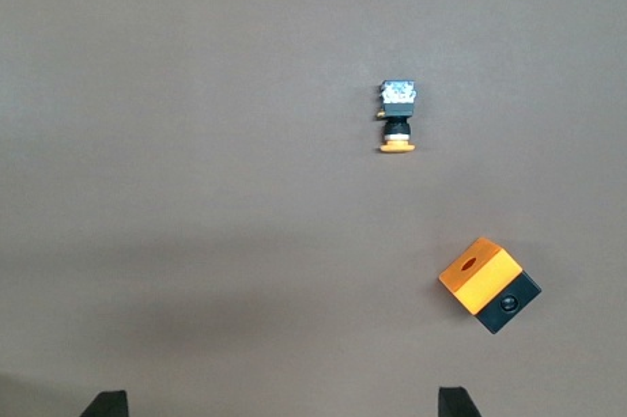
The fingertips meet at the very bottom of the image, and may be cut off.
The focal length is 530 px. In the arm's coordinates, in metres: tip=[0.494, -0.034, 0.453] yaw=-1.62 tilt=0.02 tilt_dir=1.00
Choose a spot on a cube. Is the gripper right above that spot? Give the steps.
Cube: pixel (490, 285)
Going straight down, the gripper lands at: (311, 216)
Offset right in the image ≈ 0.188 m
Offset up in the image ≈ -0.067 m
Image right, in the arm's axes = (cos(yaw), sin(yaw)) = (cos(-1.62), sin(-1.62)) = (-0.049, -0.999)
Image up, in the arm's axes = (-sin(yaw), cos(yaw)) = (0.999, -0.049)
Move = offset right * image right + offset up * image up = 0.188 * (-0.049, -0.999) + (-0.067) * (0.999, -0.049) = (-0.076, -0.185) m
New position = tip + move = (0.494, -0.034) + (-0.076, -0.185) = (0.418, -0.219) m
Distance to move = sqrt((-0.076)^2 + (-0.185)^2) = 0.200 m
Lined up (within 0.02 m)? 0.200 >= 0.02, so no
